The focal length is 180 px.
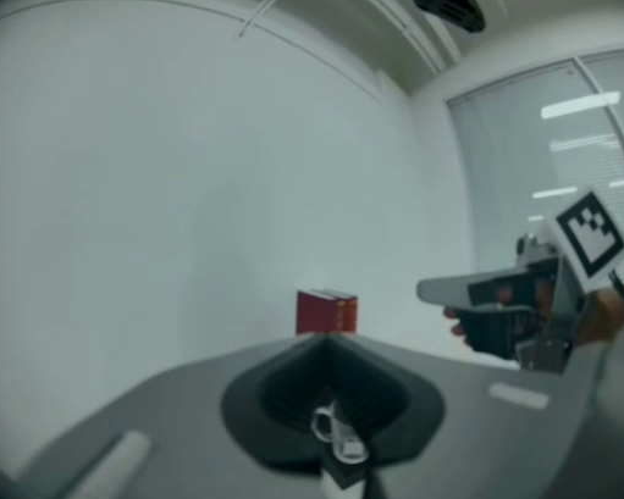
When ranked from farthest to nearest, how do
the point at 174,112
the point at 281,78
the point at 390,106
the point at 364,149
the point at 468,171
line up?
1. the point at 390,106
2. the point at 468,171
3. the point at 364,149
4. the point at 281,78
5. the point at 174,112

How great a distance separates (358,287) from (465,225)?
0.82m

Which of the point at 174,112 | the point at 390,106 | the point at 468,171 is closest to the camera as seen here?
the point at 174,112

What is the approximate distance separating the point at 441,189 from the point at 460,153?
11.46 inches

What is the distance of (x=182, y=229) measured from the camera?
1.320 ft

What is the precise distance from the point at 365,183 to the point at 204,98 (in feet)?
2.24

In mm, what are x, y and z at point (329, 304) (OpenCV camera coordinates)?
(40, 130, 425)

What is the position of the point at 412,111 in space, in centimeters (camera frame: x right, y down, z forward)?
(82.0, -115.2, 117.7)

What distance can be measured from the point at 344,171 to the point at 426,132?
39.90 inches

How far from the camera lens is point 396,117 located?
3.272ft

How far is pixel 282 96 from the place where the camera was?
0.56 meters

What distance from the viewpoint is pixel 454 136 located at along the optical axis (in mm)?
925

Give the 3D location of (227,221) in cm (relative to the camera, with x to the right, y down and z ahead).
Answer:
(-22.3, -7.3, 46.4)

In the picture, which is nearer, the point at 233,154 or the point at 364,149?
the point at 233,154

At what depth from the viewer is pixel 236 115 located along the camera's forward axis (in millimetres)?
474

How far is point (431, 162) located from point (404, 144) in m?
0.27

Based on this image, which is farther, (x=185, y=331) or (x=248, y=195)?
(x=248, y=195)

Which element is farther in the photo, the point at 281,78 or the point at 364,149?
the point at 364,149

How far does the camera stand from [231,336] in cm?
45.0

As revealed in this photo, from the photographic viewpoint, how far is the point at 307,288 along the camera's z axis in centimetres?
58.2

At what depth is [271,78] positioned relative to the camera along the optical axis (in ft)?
1.76

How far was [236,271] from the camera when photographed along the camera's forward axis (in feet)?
1.54

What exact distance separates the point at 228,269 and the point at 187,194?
0.22 m
